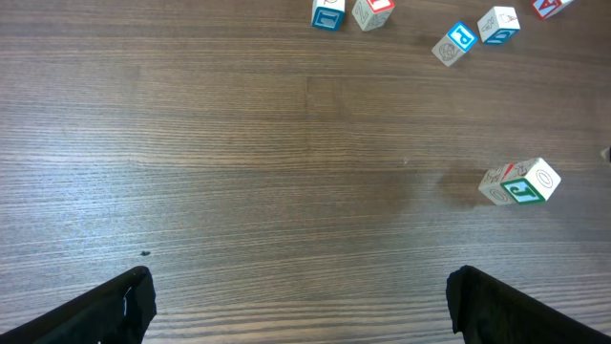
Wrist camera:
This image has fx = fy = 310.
Q1. Left or right of the claw is the white cube at pixel column 378, row 13? Tell me briefly.
A1. Pretty sure it's right.

Q2. Tell me whether the jaws would still fall short of the white cube at pixel column 378, row 13 once pushed 200 mm along their axis. (Y/N)
A2. Y

Q3. Looking at the wrist camera feed, what's the up/down separation between the white cube at pixel column 378, row 13 and the gripper's pointing line? Tell me briefly.
A3. About 80 mm up.

